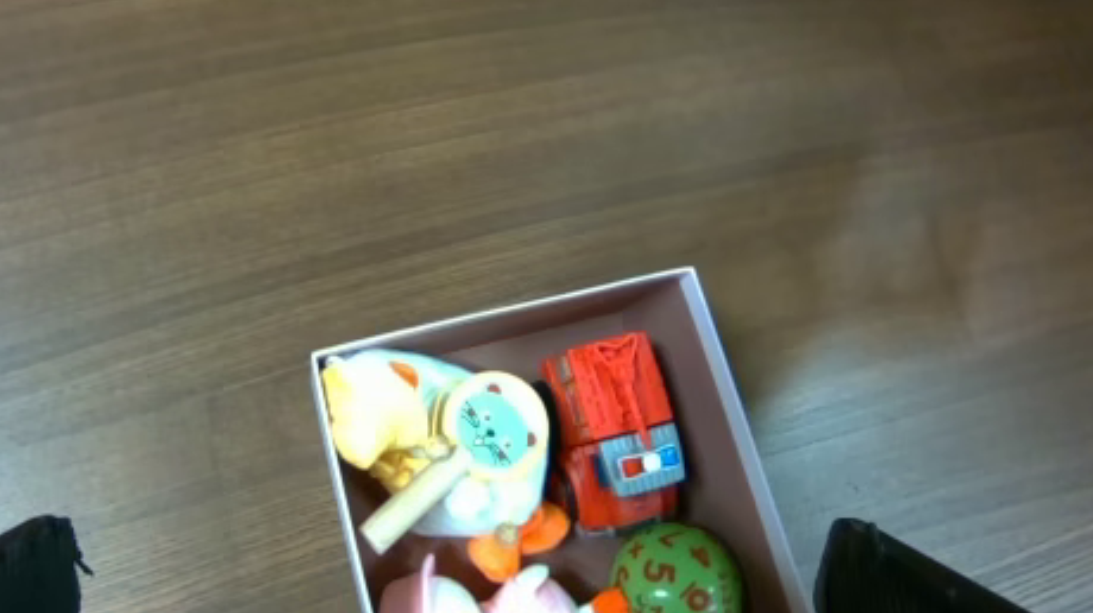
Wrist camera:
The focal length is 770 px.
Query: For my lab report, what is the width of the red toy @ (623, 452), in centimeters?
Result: 5.5 centimeters
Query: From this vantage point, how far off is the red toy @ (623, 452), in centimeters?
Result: 36.9 centimeters
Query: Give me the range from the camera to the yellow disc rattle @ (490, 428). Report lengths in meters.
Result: 0.351 meters
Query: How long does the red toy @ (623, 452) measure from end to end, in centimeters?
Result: 9.3 centimeters
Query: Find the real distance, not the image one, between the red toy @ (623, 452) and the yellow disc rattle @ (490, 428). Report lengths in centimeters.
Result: 6.8 centimeters
